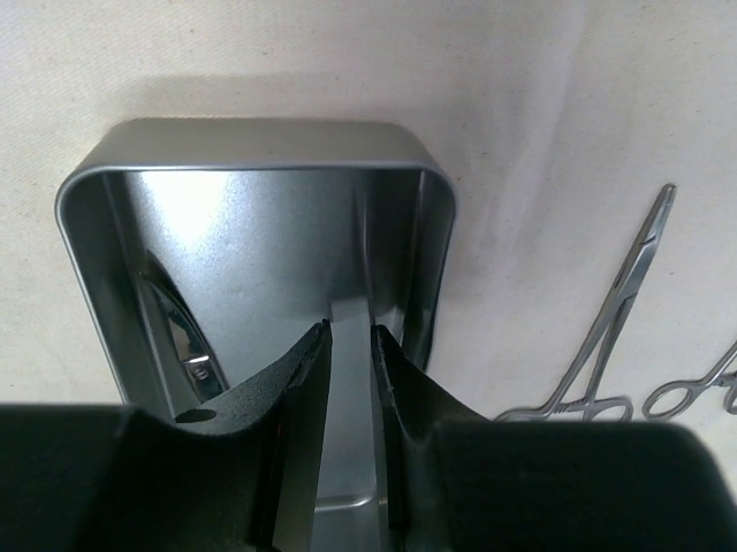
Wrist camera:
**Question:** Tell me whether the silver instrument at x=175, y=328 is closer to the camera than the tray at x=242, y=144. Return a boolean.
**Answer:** false

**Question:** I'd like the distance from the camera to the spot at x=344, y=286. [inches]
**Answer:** about 5.9 in

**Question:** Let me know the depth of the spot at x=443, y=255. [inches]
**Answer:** about 4.6 in

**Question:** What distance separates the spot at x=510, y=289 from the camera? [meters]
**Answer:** about 0.162 m

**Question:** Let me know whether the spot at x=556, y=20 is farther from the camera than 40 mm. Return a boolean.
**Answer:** true

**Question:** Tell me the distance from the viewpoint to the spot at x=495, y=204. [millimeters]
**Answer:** about 140 mm

